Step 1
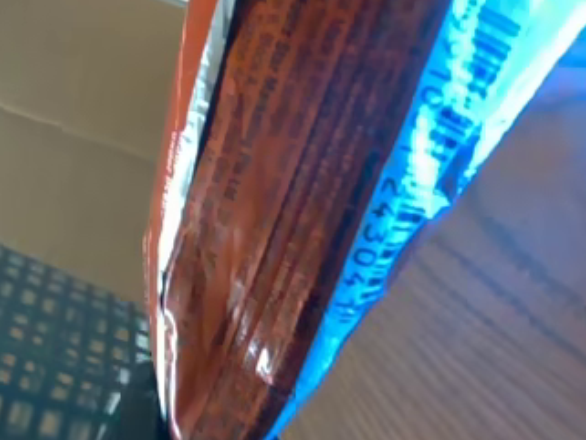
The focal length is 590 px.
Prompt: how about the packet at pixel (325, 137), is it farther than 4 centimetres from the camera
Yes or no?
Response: Yes

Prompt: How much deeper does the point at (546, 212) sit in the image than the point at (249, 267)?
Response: Close to 15.6 centimetres.

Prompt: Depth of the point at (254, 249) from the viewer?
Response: Roughly 6.1 centimetres from the viewpoint.

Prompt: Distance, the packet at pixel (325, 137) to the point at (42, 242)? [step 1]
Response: roughly 90.8 centimetres

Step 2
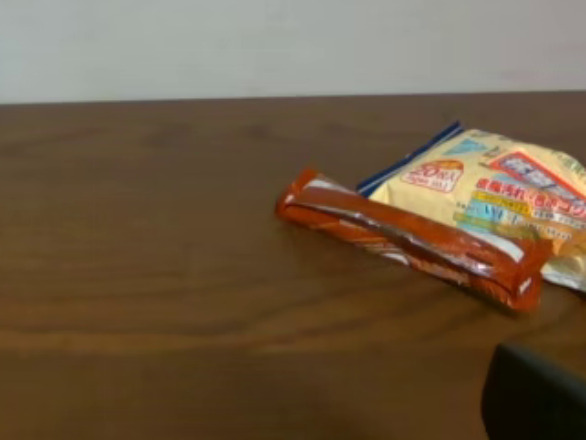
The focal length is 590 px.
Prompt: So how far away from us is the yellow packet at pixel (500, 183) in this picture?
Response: 40.4 centimetres.

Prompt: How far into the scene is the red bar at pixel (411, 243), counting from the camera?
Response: Estimated at 38.3 centimetres.

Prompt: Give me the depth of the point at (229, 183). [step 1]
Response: Its depth is about 6.1 centimetres.

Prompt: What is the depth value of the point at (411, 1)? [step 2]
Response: Its depth is about 58.6 centimetres.

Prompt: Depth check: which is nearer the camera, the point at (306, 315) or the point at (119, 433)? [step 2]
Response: The closer one is the point at (119, 433).

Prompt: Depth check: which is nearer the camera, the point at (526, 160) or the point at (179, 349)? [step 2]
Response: That would be the point at (179, 349).

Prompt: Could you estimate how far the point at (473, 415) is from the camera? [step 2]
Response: 30.1 centimetres.

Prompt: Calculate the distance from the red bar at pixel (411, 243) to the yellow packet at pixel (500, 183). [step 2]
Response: Best guess: 7.2 centimetres.

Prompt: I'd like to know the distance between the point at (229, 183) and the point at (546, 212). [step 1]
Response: 18.0 centimetres

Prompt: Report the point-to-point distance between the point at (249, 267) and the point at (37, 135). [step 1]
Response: Close to 88.9 centimetres.

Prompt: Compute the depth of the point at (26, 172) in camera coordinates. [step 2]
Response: Around 43.8 centimetres.

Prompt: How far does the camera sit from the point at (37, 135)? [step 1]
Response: The depth is 85.1 centimetres.

